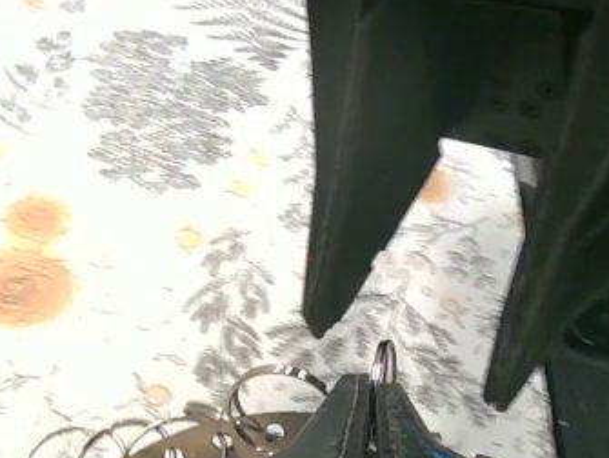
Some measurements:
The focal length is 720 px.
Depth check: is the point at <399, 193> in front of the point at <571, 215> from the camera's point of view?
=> nope
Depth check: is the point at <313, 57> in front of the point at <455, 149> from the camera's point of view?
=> yep
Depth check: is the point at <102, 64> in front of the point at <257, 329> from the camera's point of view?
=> nope
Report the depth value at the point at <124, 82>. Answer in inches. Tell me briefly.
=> The z-distance from the camera to the point at <124, 82> is 16.8 in.
